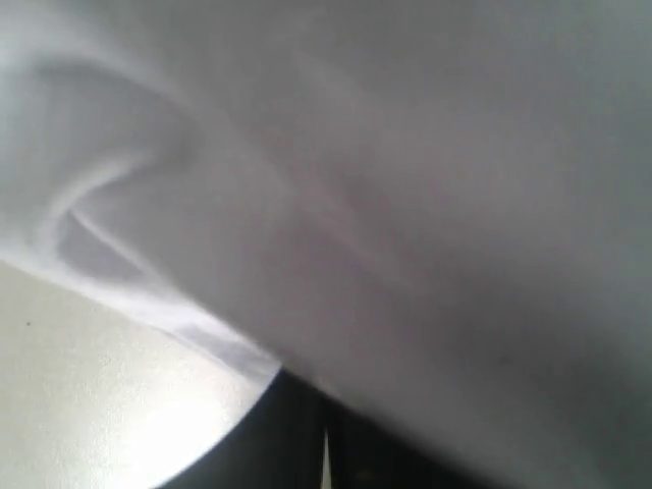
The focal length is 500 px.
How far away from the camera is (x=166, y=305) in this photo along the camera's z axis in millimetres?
101

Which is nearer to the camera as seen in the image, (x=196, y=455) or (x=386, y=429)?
(x=386, y=429)

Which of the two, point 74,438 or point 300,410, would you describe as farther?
point 74,438

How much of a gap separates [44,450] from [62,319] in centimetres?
3.9

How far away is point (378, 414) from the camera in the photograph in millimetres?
81

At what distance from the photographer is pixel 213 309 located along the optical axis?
103 millimetres

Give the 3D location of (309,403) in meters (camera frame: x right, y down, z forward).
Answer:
(-0.002, 0.030, 0.083)

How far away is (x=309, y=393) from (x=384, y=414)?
0.044 feet

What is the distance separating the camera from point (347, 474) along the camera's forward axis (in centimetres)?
6.5

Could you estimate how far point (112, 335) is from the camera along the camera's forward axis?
101mm

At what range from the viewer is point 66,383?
0.343 feet

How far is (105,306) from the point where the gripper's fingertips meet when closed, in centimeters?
5.0

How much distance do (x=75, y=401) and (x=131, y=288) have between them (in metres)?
0.031

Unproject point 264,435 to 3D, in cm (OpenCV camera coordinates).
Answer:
(-0.9, 3.0, 7.3)

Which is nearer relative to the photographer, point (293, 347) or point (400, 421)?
point (400, 421)

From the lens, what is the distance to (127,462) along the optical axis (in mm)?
120

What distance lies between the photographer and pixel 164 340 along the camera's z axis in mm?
104

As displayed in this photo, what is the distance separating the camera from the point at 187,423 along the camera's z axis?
117mm

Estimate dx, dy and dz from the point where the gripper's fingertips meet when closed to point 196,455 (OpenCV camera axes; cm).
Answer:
(-3.1, 2.4, 0.3)

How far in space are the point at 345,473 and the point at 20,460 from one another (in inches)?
3.48

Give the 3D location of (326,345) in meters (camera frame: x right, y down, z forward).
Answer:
(0.000, 0.025, 0.104)

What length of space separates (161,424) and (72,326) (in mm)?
33
